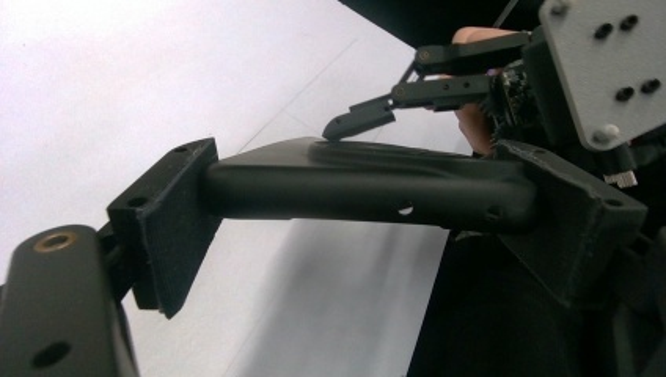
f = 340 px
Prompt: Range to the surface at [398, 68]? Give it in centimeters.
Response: From the lens, the surface at [398, 68] is about 45.1 cm away.

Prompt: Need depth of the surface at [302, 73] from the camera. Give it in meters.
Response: From the lens, the surface at [302, 73] is about 0.377 m away.

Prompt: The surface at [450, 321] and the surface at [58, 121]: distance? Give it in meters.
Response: Between the surface at [450, 321] and the surface at [58, 121], the distance is 0.340 m.

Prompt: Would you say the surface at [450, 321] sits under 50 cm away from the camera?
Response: Yes

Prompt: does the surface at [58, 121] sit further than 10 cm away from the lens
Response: Yes

